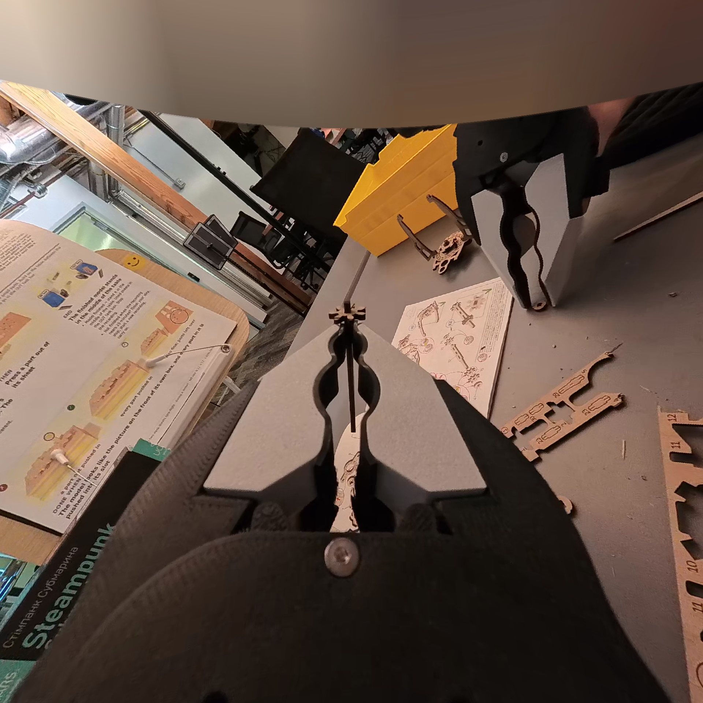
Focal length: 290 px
**what's the real distance pixel (x=353, y=256) to pixel (x=173, y=513)**
Somewhere around 68.1 centimeters.

**what's the real distance pixel (x=432, y=498) to pixel (x=421, y=481)**
Somewhere around 0.4 centimeters.

**what's the real distance pixel (x=35, y=131) to pixel (x=546, y=336)**
Somewhere around 374.1 centimeters.

